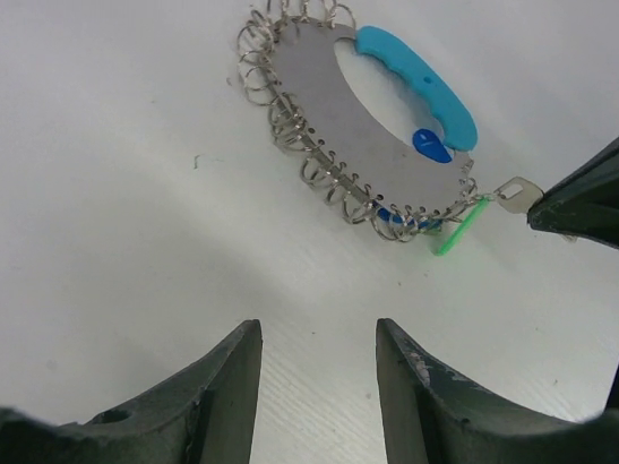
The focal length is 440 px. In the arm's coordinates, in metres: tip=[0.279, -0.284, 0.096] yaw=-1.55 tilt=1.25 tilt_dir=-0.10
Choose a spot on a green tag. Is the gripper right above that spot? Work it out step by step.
Green tag: pixel (450, 242)
Going straight down, the gripper lands at: (262, 362)
Offset right in the image ≈ 0.119 m
Offset up in the image ≈ 0.082 m
Image right, in the arm's axes = (cos(yaw), sin(yaw)) = (cos(-1.55), sin(-1.55)) = (0.021, -1.000)
Image up, in the arm's axes = (-sin(yaw), cos(yaw)) = (1.000, 0.021)
Move = offset right × image right + offset up × image up = 0.119 × (0.021, -1.000) + 0.082 × (1.000, 0.021) = (0.084, -0.117) m
Goal = tip + move = (0.279, -0.284) + (0.084, -0.117) = (0.363, -0.401) m
Distance to move = √(0.084² + (-0.117)²) = 0.144 m
Lined up (within 0.02 m)? 0.144 ≥ 0.02, so no
